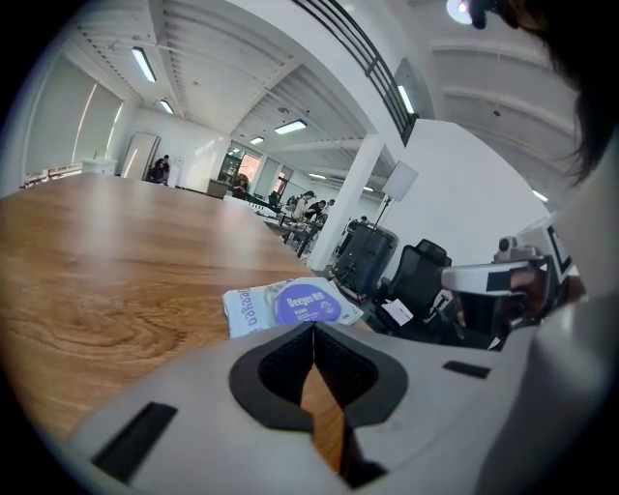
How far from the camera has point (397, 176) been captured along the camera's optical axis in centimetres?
138.6

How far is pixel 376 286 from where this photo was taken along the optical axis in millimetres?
2072

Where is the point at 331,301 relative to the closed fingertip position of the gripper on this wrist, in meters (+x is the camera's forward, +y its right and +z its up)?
(0.118, 0.023, -0.034)

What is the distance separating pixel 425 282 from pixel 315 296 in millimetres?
1535

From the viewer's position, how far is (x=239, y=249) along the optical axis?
0.329 meters

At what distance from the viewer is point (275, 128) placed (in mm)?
3274

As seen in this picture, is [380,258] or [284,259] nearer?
[284,259]

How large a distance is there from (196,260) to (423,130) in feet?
12.792

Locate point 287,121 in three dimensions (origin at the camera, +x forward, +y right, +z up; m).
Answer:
(2.782, -0.573, 2.992)

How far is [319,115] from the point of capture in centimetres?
221.4

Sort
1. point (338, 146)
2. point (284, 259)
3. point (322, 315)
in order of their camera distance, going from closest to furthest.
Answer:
point (322, 315) → point (284, 259) → point (338, 146)

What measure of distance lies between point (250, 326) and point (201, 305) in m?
0.073

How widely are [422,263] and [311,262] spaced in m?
1.623

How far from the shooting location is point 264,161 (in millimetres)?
4693

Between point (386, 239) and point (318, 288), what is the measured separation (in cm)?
187.1

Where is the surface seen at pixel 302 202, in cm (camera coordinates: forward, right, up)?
(357.9, -24.6, 114.5)

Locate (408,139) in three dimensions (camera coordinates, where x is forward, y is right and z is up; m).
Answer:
(2.378, 2.086, 2.343)

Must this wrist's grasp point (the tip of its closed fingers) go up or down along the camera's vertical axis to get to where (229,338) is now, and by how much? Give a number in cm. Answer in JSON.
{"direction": "down", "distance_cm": 4.7}

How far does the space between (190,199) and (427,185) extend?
10.251ft

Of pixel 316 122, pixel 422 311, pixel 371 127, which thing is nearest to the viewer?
pixel 422 311

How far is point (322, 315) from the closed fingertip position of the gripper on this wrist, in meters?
0.094

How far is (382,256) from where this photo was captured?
1.884 meters

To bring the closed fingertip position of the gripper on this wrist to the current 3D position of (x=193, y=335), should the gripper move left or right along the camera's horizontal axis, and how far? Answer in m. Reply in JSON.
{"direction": "left", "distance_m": 0.130}

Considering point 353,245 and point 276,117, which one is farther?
point 276,117

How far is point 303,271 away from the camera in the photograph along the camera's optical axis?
0.373m

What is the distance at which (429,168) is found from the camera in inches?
79.45

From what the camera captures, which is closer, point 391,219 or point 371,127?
point 371,127
